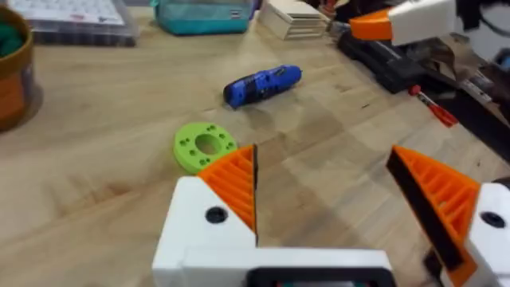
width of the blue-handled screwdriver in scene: 2.0 inches
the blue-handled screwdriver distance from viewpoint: 20.5 inches
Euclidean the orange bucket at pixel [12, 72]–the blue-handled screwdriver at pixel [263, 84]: 13.8 inches
